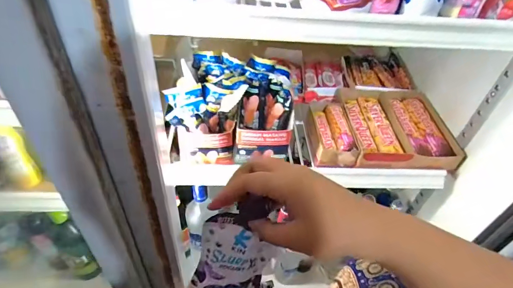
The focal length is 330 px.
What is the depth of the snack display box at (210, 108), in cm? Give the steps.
Edges: (205, 51), (205, 163)
Real size ≈ 19.3 cm
Apparent size = 163 − 51 = 112 px
Depth = focal length × real size / apparent size = 330 × 19.3 / 112 = 56.9 cm
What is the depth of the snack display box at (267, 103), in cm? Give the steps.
Edges: (252, 55), (243, 162)
Real size ≈ 18.6 cm
Apparent size = √((252 − 243)² + (162 − 55)²) = 107 px
Depth = focal length × real size / apparent size = 330 × 18.6 / 107 = 57.4 cm
